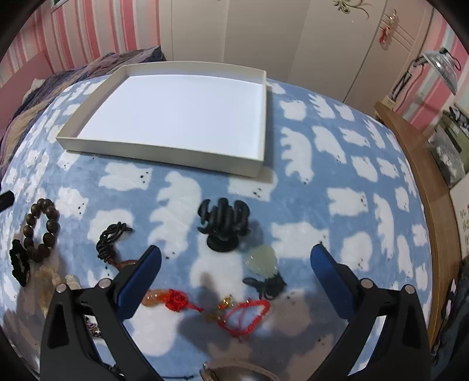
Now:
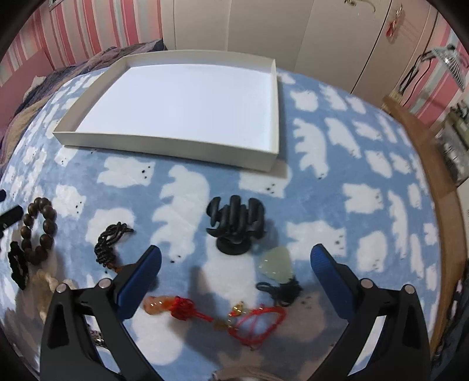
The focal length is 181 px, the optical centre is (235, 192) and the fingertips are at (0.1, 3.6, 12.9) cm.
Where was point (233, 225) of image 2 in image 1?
[221, 225]
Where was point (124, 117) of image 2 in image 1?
[124, 125]
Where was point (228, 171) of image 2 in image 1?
[218, 177]
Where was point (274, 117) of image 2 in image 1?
[262, 127]
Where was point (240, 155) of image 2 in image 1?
[229, 162]
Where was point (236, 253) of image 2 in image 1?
[225, 250]
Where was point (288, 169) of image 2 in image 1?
[274, 175]
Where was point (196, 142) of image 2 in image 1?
[190, 151]
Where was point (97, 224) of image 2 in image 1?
[99, 223]
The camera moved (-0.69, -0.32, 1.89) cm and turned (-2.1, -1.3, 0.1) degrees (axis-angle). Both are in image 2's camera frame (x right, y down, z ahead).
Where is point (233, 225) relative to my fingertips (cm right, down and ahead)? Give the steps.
Match in image 1: (221, 225)
Lens distortion: small
Without the rotation = (221, 225) rotated by (2.1, 1.3, -0.1) degrees = (225, 218)
Parallax in x = 225 - 233 = -8 px, too small to triangulate
Estimated depth ≈ 12.5 cm
Right of the camera = (x - centre x) · depth / focal length = (233 - 235) · 12.5 / 181 = -0.1 cm
Down from the camera = (y - centre y) · depth / focal length = (225 - 192) · 12.5 / 181 = 2.3 cm
Offset = (right, down, depth) - fingertips = (-0.1, 2.3, 12.5) - (0.1, 3.6, 12.9) = (-0.2, -1.3, -0.4) cm
Would the fingertips close on that exact spot? maybe
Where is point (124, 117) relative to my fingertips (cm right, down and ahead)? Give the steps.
Match in image 1: (124, 125)
Lens distortion: too large to triangulate
Estimated depth ≈ 21.6 cm
Right of the camera ≈ -16.6 cm
Down from the camera ≈ -11.3 cm
Offset = (right, down, depth) - fingertips = (-16.6, -11.3, 21.6) - (0.1, 3.6, 12.9) = (-16.7, -14.9, 8.7) cm
Would the fingertips close on that exact spot? no
